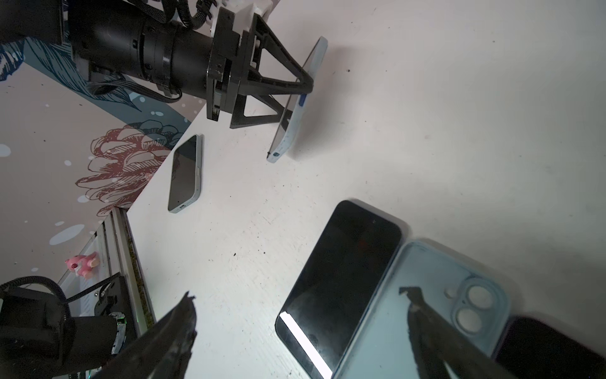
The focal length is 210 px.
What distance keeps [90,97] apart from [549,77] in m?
0.69

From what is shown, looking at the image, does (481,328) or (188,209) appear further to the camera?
(188,209)

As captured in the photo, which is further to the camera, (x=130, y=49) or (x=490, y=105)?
(x=490, y=105)

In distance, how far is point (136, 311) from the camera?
1.112ft

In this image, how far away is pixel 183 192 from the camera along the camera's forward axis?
0.39m

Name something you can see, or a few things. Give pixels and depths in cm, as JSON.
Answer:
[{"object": "empty pale blue case", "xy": [386, 322], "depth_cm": 17.7}, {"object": "bare black phone", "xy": [341, 268], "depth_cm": 20.5}]

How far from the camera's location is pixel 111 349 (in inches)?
11.91

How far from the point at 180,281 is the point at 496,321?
360 millimetres

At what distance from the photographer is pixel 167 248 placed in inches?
14.33

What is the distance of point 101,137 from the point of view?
1.514 feet

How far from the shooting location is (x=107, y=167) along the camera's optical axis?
0.49 metres

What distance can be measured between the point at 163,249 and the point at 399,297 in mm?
375

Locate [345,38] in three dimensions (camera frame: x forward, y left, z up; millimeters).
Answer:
(345, -71, 224)

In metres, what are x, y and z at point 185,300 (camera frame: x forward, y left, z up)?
(0.091, 0.050, -0.046)

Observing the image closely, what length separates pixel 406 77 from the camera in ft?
0.85

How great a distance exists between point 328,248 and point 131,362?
0.18 m

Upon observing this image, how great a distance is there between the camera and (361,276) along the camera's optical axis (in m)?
0.19

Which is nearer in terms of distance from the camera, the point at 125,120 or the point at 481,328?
the point at 481,328
